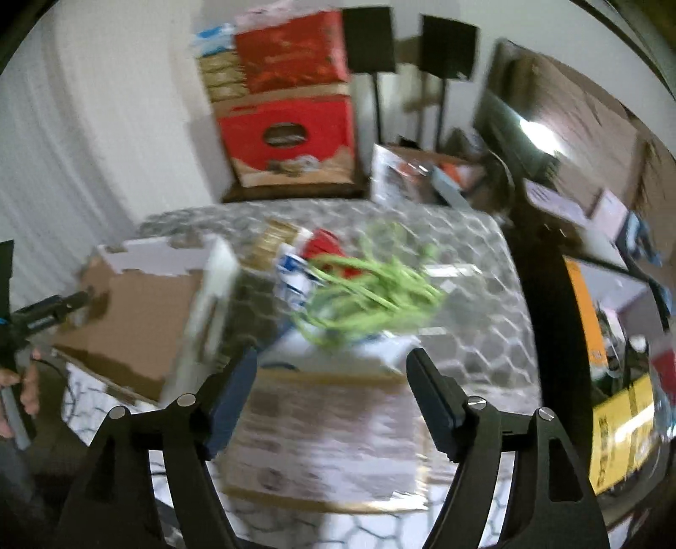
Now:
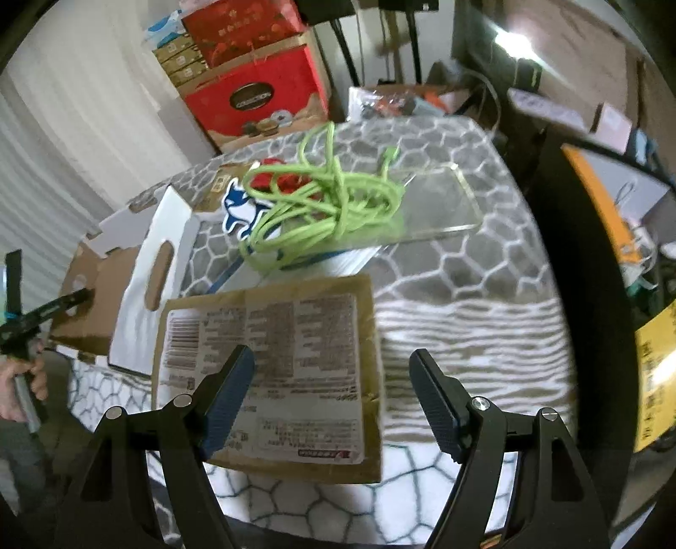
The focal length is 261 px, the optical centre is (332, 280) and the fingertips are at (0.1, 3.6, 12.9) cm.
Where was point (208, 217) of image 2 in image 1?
[254, 273]
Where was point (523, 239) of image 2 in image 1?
[521, 338]
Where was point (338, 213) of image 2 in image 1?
[390, 306]
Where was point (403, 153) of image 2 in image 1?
[439, 250]
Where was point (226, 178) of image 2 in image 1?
[275, 237]
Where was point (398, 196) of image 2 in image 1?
[437, 298]
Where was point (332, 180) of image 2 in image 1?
[391, 280]
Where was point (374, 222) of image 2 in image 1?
[414, 316]
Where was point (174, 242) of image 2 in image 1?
[218, 294]
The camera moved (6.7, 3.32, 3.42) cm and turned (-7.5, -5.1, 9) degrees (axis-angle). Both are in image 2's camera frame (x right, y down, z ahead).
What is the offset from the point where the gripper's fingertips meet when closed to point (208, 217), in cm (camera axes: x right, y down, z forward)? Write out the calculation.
In image 1: (254, 273)
Lens distortion: too large to triangulate
Depth ≈ 24.3 cm
Right of the camera ≈ -12.8 cm
Down from the camera ≈ -6.5 cm
Offset = (right, down, depth) − fingertips = (-12.8, -6.5, 24.3) − (0.1, 3.6, 12.9) = (-12.9, -10.1, 11.4) cm
Would closing now pinch that exact spot? no
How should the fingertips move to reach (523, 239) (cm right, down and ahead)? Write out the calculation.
In image 1: (521, 338)
Lens distortion: too large to triangulate
Depth ≈ 16.4 cm
Right of the camera ≈ 15.2 cm
Down from the camera ≈ -3.2 cm
Offset = (right, down, depth) − fingertips = (15.2, -3.2, 16.4) − (0.1, 3.6, 12.9) = (15.1, -6.8, 3.5) cm
Would closing now pinch that exact spot? no
